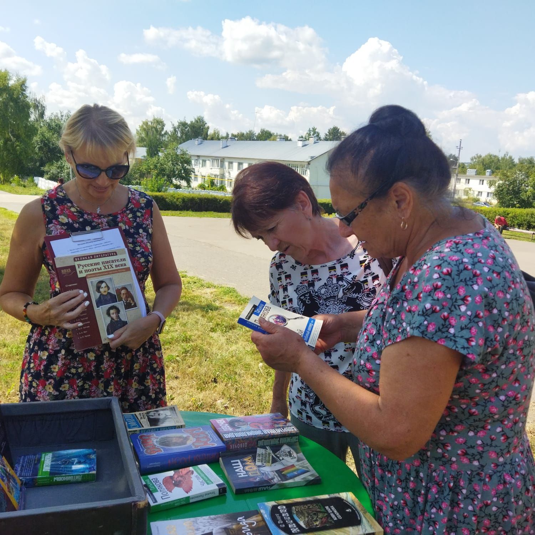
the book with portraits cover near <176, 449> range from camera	1.5 metres
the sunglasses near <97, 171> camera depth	1.9 metres
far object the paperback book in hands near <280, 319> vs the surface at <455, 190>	the paperback book in hands near <280, 319>
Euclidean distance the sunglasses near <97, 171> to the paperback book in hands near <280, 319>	0.6 metres
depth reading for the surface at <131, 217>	2.0 metres
